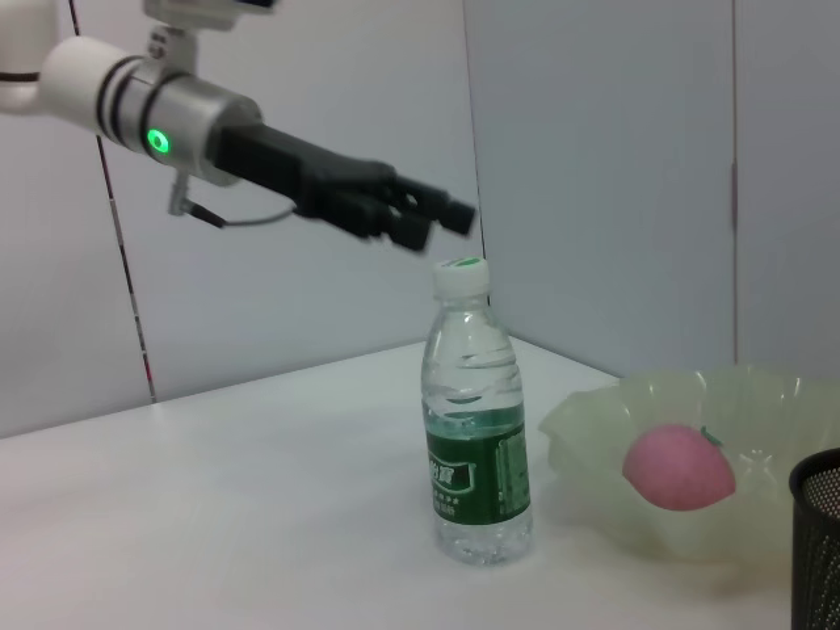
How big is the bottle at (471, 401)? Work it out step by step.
Physical span ≈ 18.1 cm
Endpoints: (461, 259), (484, 563)
Span in pixels = √((484 - 461)² + (563 - 259)²) = 305 px
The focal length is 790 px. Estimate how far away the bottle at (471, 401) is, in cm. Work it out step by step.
Depth = focal length × physical span / span in pixels = 790 × 18.1 / 305 = 46.9 cm
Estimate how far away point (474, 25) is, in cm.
88.0
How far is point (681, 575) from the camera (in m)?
0.448
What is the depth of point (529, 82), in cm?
80.6
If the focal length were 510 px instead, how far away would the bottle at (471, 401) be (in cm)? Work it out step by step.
Depth = focal length × physical span / span in pixels = 510 × 18.1 / 305 = 30.3 cm
